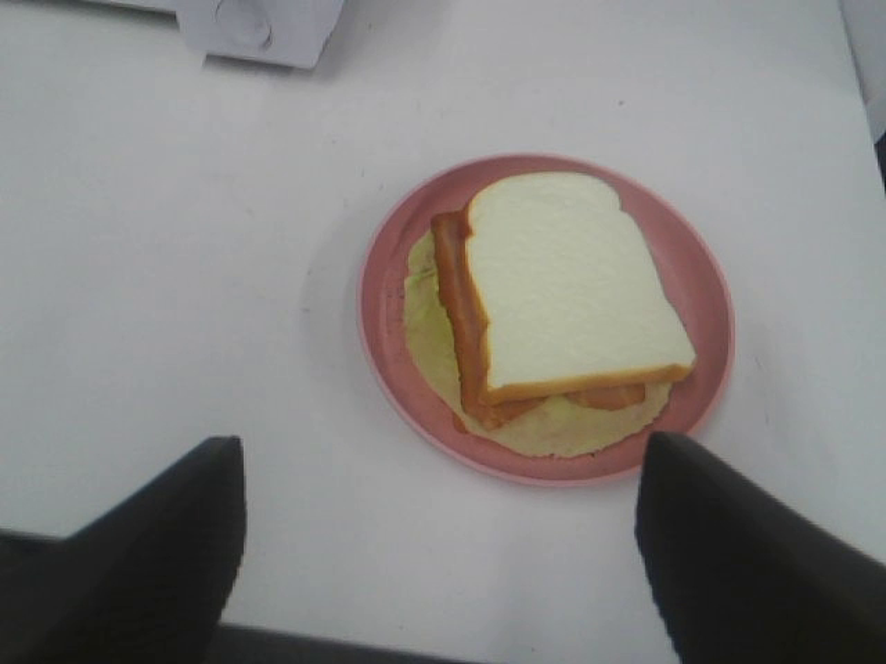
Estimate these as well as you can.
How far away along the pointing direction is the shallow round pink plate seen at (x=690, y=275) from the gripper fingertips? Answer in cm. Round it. 28 cm
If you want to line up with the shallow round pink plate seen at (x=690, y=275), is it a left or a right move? right
